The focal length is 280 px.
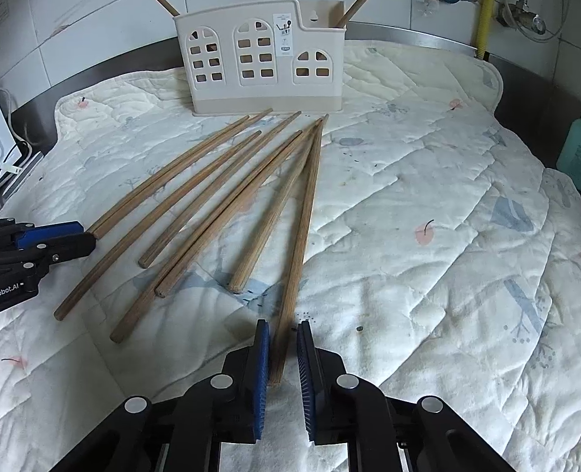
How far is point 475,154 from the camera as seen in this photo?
0.801 ft

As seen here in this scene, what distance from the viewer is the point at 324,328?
125 mm

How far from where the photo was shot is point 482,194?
19.3 cm

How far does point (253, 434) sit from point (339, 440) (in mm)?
25

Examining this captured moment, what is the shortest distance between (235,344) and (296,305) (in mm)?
35

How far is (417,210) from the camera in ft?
0.589

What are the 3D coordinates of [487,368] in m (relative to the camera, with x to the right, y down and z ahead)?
(0.098, 0.062, 0.100)

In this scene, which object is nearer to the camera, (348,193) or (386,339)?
(386,339)

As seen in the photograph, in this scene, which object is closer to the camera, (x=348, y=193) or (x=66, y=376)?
(x=66, y=376)

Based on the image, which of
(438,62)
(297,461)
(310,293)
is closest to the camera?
(297,461)

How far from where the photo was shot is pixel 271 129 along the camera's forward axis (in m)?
0.273

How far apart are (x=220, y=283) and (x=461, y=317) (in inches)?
5.18

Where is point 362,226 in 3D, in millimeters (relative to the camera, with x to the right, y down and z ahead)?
(45, -6, 170)

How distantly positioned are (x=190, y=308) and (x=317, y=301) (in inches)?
2.58

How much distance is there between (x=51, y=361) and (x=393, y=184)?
266mm

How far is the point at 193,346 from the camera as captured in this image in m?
0.120

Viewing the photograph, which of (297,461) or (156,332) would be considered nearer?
(297,461)

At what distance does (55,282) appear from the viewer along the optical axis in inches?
5.81

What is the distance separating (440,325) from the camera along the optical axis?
120 millimetres

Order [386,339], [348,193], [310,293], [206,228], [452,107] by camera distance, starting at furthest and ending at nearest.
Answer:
[452,107], [348,193], [206,228], [310,293], [386,339]

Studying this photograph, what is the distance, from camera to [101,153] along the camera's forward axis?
0.283 metres

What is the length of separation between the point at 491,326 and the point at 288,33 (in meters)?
0.308

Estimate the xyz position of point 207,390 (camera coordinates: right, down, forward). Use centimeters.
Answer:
(-2.4, 4.5, 6.9)
